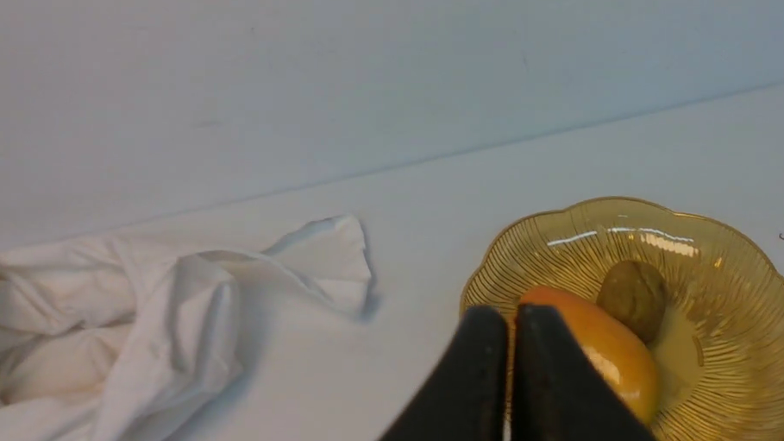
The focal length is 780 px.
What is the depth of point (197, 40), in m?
0.59
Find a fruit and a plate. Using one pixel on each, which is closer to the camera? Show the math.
Fruit: pixel (617, 354), depth ≈ 49.8 cm
Plate: pixel (736, 347), depth ≈ 56.4 cm
Compare the depths: 49.8 < 56.4
Answer: fruit
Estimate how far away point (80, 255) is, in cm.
57.0
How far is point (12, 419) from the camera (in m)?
0.44
